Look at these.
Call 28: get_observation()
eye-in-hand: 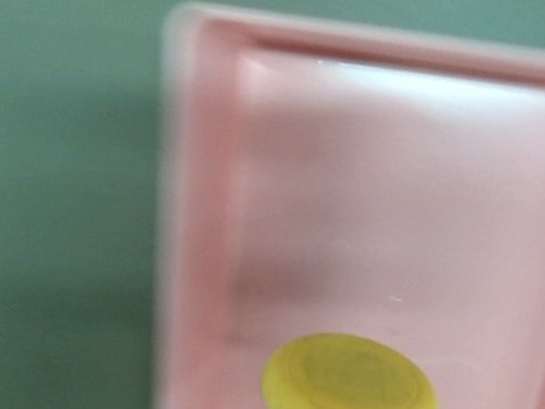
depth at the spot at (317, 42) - 33 centimeters.
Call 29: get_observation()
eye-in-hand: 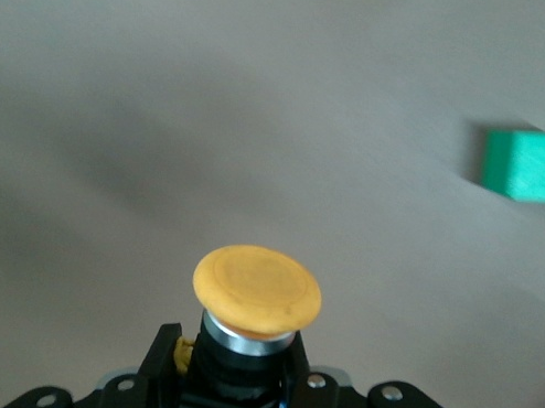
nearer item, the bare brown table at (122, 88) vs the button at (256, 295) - The button.
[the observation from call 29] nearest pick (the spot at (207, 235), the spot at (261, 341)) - The spot at (261, 341).
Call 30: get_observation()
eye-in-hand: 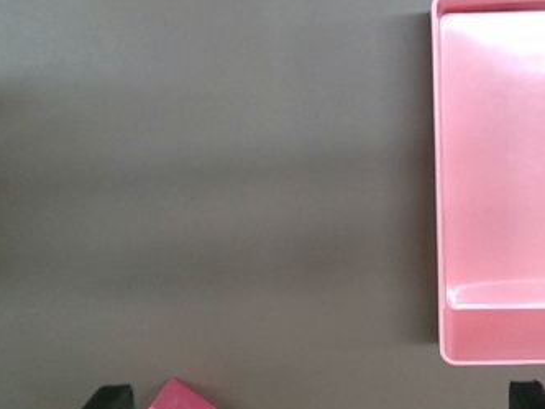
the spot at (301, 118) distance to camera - 63 centimeters.
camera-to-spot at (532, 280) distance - 62 centimeters.
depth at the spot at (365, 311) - 67 centimeters.
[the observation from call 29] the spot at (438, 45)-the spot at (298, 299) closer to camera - The spot at (298, 299).
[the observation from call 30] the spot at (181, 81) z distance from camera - 65 centimeters.
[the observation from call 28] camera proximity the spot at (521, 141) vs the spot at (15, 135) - The spot at (521, 141).
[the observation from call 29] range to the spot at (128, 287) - 41 centimeters.
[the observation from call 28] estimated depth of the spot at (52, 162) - 40 centimeters.
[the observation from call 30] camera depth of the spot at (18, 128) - 70 centimeters.
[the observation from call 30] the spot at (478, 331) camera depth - 60 centimeters.
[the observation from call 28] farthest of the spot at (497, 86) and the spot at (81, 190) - The spot at (81, 190).
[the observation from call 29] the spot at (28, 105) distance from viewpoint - 38 centimeters.
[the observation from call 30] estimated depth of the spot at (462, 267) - 63 centimeters.
